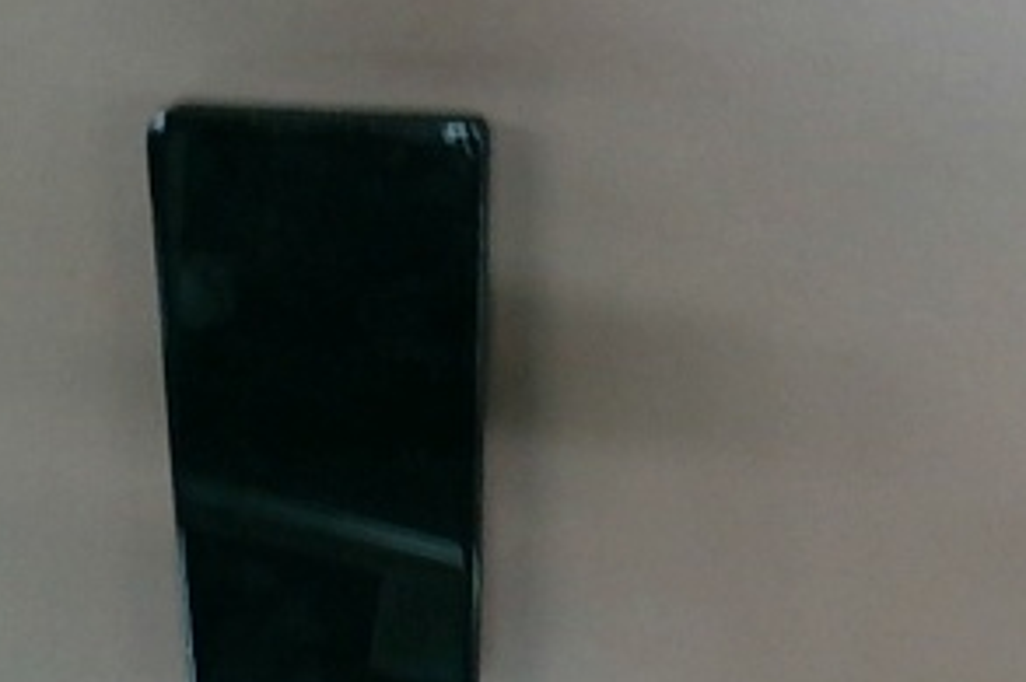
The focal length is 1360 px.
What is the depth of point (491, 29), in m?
0.281
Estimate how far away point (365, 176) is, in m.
0.283
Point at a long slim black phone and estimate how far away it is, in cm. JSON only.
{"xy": [323, 232], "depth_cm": 28.8}
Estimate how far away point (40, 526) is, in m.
0.332
